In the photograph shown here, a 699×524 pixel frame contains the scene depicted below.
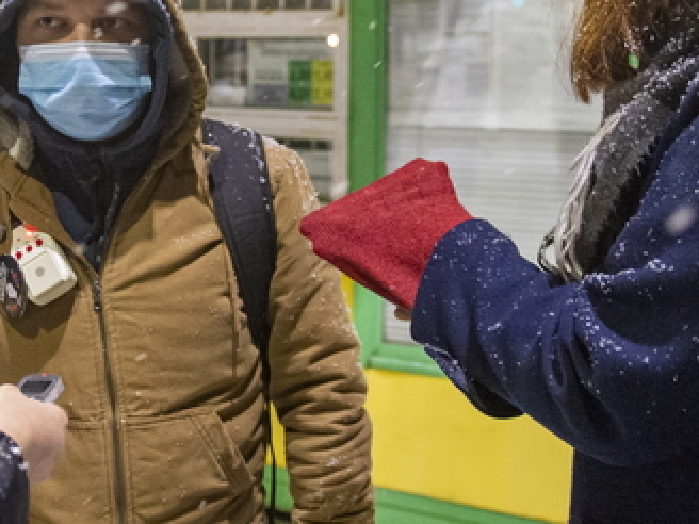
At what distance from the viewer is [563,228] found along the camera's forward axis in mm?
1841

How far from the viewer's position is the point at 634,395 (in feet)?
4.99

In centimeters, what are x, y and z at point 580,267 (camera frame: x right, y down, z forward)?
(34, 1, 178)

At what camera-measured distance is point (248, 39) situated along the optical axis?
4.68m

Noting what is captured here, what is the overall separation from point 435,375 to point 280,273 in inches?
89.6

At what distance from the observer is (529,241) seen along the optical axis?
4419 mm

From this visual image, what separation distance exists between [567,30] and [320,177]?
109 inches

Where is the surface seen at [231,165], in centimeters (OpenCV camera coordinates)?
(-23, -19, 220)

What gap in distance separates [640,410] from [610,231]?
295 millimetres

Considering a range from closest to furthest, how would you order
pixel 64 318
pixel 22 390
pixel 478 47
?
pixel 22 390 → pixel 64 318 → pixel 478 47

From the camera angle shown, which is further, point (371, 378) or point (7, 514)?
point (371, 378)

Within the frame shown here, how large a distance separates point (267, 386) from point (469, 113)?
2.38m

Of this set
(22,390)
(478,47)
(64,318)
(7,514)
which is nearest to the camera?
(7,514)

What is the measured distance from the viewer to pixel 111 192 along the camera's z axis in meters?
2.14

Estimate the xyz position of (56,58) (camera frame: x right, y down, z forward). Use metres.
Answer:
(-0.55, -0.39, 2.12)

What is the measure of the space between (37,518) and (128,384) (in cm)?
31

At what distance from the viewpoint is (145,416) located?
206cm

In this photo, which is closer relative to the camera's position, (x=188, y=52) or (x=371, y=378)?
(x=188, y=52)

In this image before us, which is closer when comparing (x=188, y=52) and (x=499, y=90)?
(x=188, y=52)

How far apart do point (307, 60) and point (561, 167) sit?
105 cm

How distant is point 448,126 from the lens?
4.48 m

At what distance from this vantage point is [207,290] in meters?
2.12

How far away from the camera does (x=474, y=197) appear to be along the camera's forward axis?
4.50m
